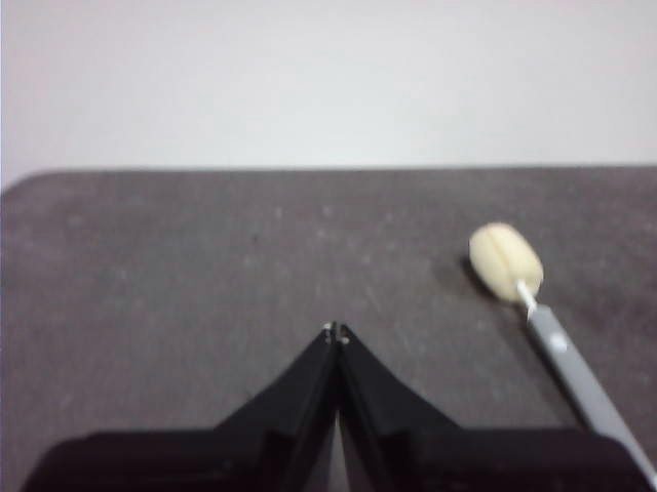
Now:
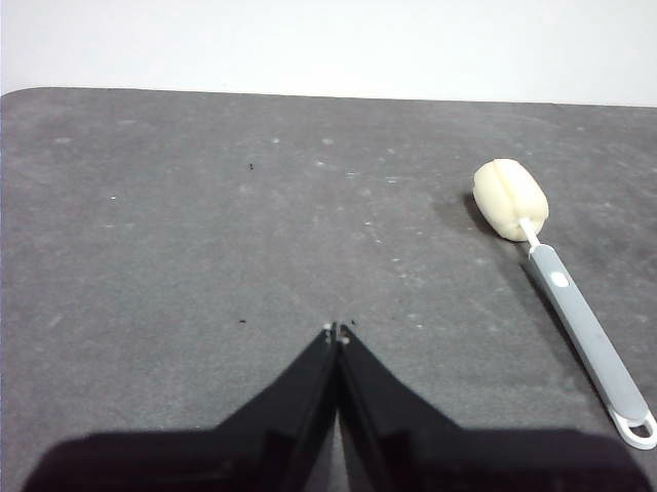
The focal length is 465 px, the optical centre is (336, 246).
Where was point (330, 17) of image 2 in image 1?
[326, 98]
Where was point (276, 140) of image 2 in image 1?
[279, 213]
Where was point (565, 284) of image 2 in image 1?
[565, 345]
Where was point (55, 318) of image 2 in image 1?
[66, 398]
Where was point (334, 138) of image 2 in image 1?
[334, 209]
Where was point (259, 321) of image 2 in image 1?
hidden
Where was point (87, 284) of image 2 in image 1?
[97, 362]
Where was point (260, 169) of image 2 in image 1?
[263, 242]
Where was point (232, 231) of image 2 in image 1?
[237, 303]
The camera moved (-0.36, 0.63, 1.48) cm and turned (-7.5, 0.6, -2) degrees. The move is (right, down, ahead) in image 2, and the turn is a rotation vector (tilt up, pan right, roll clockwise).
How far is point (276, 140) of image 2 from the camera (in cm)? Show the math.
Same point in image 1: (279, 213)
Lens distortion: small
Without the rotation = (279, 213) rotated by (7.5, -0.6, 2) degrees = (275, 149)
Shift in y = 149 - 140 = 9 px, too small to triangulate
Depth by eye ≈ 57.5 cm
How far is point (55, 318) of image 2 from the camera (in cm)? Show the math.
Same point in image 1: (66, 398)
Lens distortion: small
Without the rotation = (66, 398) rotated by (7.5, -0.6, 2) degrees = (64, 325)
Shift in x = 64 - 55 = 9 px, too small to triangulate
Depth by eye ≈ 29.6 cm
